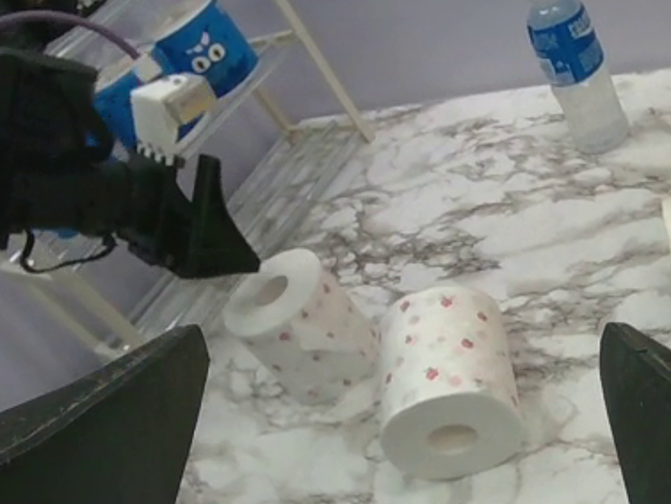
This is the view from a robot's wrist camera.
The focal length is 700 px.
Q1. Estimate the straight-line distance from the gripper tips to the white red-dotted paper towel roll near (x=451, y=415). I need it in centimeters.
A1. 37.6cm

